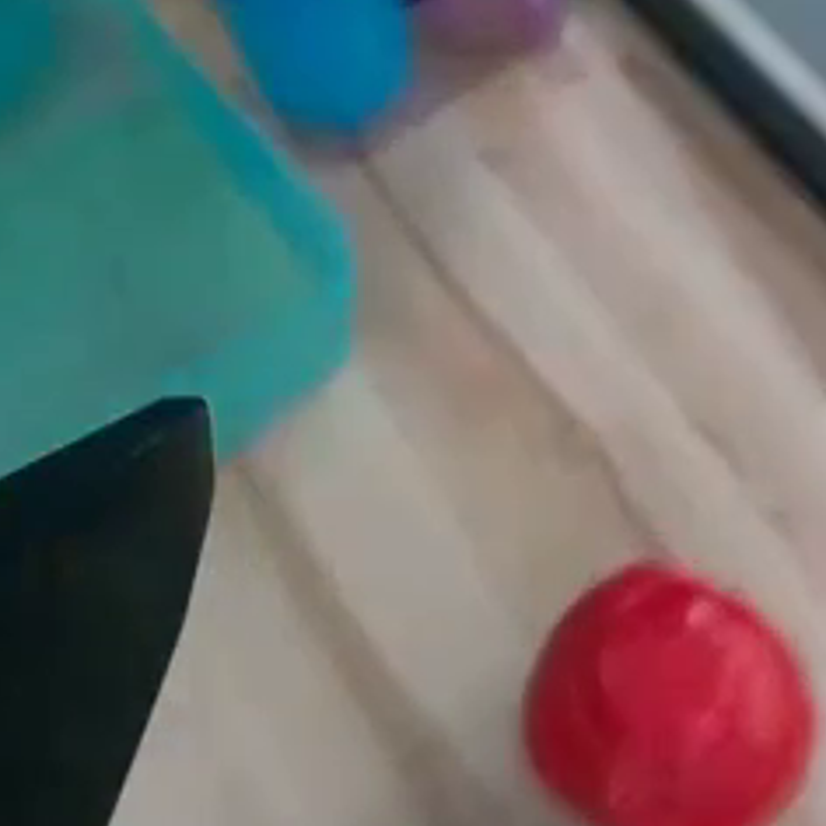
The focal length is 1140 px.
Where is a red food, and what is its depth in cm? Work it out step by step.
Pixel: (670, 701)
Opposite edges: (563, 621), (778, 812)
Size in pixels = sqrt((778 - 563)**2 + (812 - 621)**2) = 288 px
Actual size ~ 7.2 cm
Distance from the camera = focal length * actual size / size in pixels = 1140 * 7.2 / 288 = 28.5 cm
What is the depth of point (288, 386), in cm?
40.6
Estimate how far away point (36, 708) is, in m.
0.075
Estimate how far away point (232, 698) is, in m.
0.361
